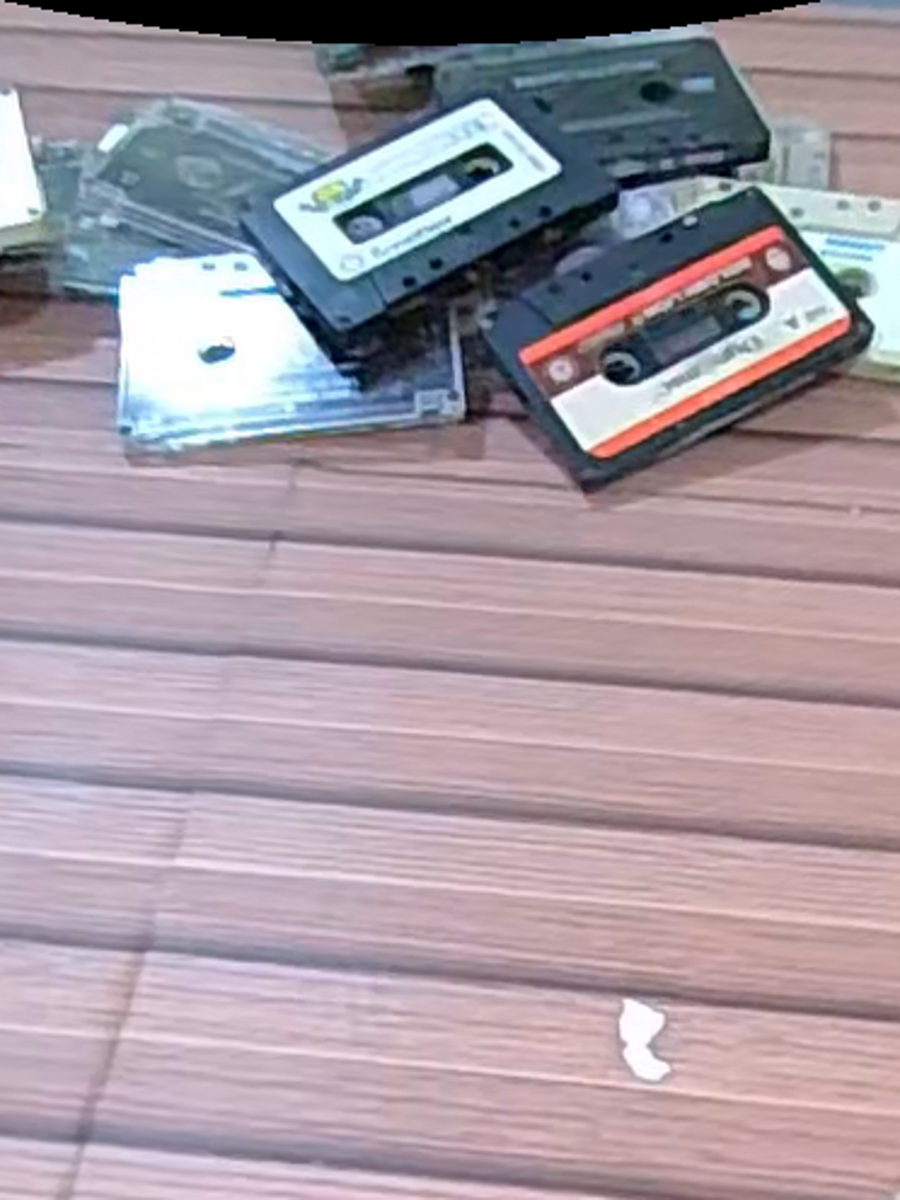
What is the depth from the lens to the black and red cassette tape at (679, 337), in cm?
44.4
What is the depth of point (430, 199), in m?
0.459
